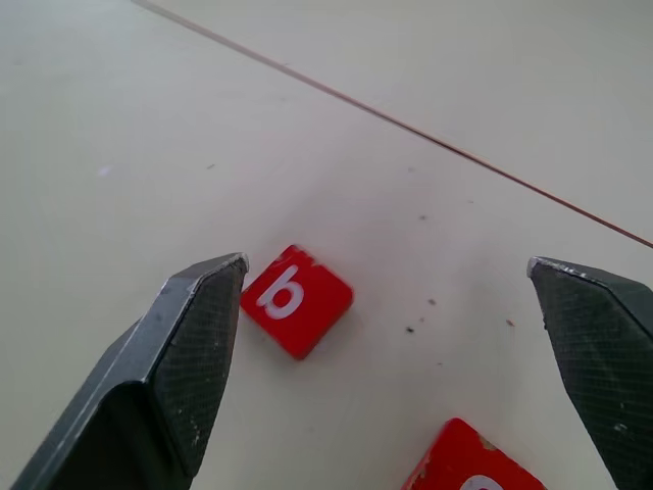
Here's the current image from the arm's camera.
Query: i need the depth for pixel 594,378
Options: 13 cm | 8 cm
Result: 8 cm
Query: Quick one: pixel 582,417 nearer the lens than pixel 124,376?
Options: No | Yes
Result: No
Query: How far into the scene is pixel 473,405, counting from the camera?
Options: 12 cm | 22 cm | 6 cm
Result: 12 cm
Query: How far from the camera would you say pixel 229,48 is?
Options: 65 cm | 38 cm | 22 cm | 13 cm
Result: 22 cm
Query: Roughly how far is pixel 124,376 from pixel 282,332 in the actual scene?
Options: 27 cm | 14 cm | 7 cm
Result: 7 cm
